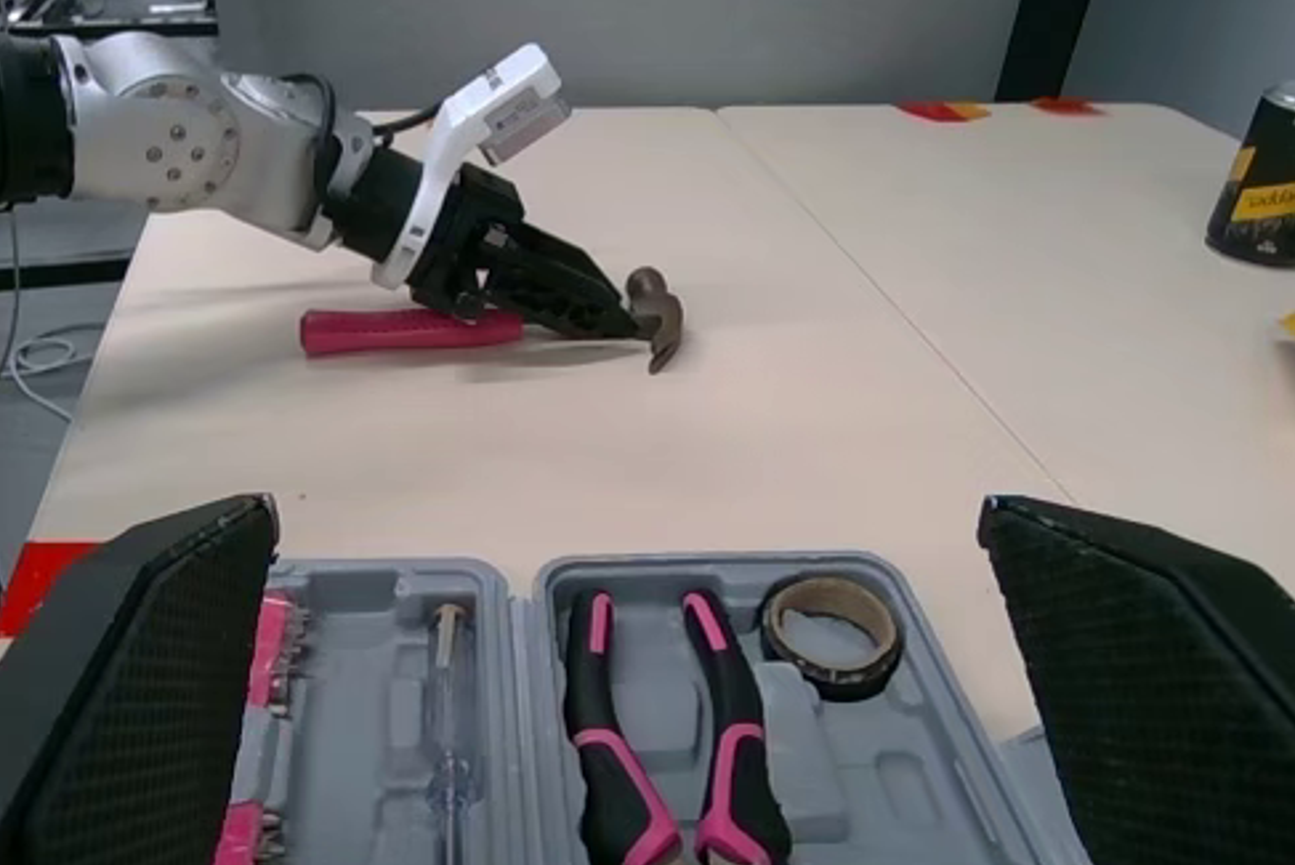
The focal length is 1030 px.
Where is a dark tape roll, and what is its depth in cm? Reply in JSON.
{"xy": [825, 597], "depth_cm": 32.4}
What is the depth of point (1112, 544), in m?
0.083
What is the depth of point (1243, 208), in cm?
56.1
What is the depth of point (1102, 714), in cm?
8.2
